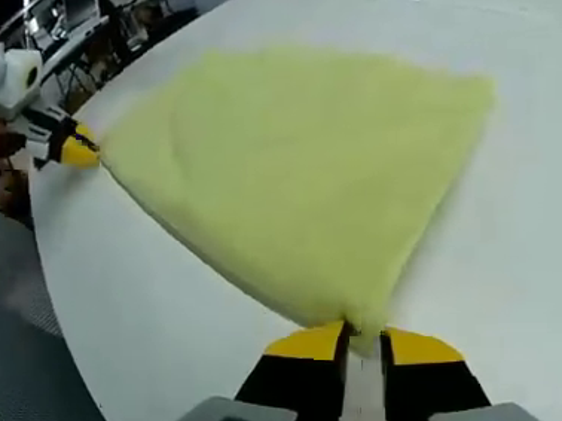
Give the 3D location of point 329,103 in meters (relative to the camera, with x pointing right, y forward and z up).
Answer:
(0.036, 0.230, 0.083)

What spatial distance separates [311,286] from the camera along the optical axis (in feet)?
0.472

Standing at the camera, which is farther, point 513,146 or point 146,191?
point 146,191

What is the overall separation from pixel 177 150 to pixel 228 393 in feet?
0.658

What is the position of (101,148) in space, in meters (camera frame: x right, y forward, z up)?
(-0.233, 0.348, 0.071)

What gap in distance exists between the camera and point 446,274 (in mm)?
127

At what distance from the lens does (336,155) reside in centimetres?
18.7

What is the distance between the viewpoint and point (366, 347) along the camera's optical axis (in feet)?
0.404

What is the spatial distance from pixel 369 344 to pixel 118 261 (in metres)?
0.184

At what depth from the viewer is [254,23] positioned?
466 millimetres

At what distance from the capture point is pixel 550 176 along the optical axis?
13.0 cm

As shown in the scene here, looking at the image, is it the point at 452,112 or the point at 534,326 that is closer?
the point at 534,326

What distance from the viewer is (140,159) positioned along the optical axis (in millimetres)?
283

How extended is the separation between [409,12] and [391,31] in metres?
0.073

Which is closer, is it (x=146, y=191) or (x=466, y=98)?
(x=466, y=98)

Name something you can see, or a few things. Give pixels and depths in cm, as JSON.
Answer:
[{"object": "cloth", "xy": [308, 162], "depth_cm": 19.2}]

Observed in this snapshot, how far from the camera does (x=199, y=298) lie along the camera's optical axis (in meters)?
0.169

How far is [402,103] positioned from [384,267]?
130 millimetres
